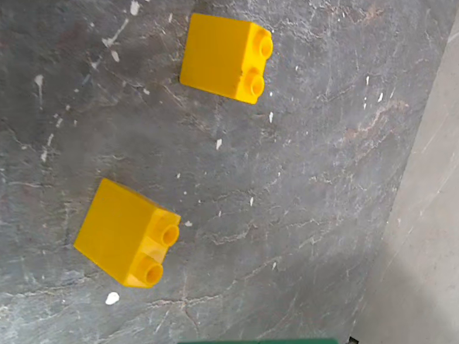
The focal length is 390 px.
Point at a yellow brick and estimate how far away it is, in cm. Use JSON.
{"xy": [128, 233], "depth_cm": 15.7}
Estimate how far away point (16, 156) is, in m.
0.143
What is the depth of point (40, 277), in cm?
16.5
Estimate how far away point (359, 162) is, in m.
0.419
